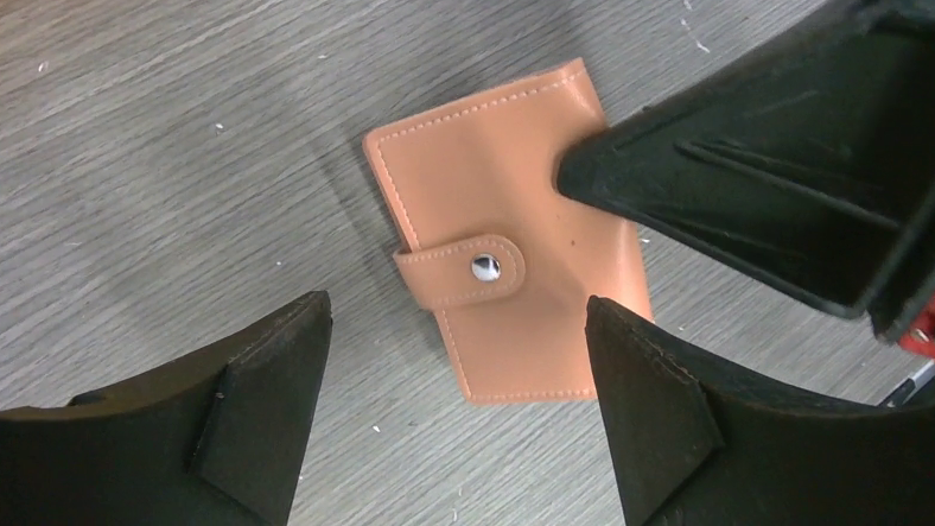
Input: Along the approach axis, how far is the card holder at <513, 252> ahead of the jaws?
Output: 1.8cm
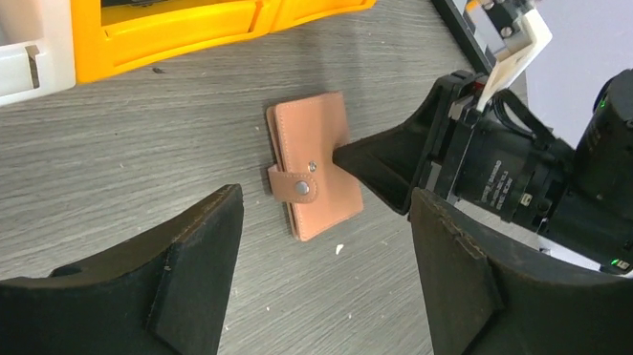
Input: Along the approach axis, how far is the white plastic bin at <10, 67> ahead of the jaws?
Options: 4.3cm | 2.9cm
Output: 4.3cm
